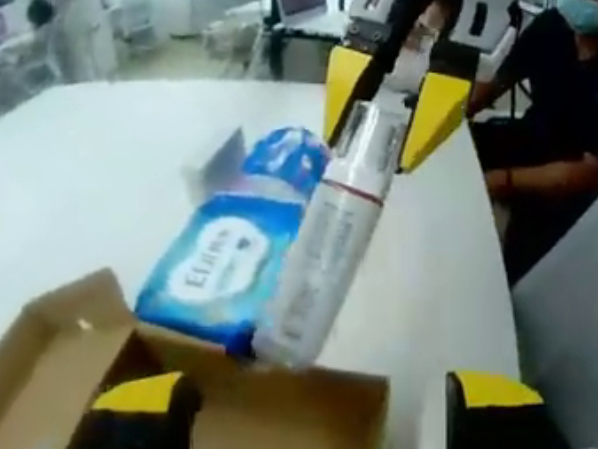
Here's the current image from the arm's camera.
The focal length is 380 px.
Input: From where the camera sits, does the spot at pixel <78, 11> lie nearer than the spot at pixel <316, 412>? (Y/N)
Output: N.
Input: Camera-to-spot at pixel <62, 295> range? Use m.
Output: Approximately 0.238 metres.
Input: In three-dimensional space, how far apart are the spot at pixel <62, 295> and the spot at pixel <586, 409>? Use m.
Output: Approximately 0.416 metres.
Input: Camera distance of the spot at pixel <256, 432>? Use m.
Output: Approximately 0.238 metres.
Input: depth of the spot at pixel <586, 409>
Use m.
Output: Approximately 0.206 metres.
Input: From the camera, how far is the spot at pixel <277, 36>? Use m.
Output: Approximately 0.826 metres.
Input: I'd like the distance from the camera to the spot at pixel <185, 114>. Use m.
Output: Approximately 0.677 metres.
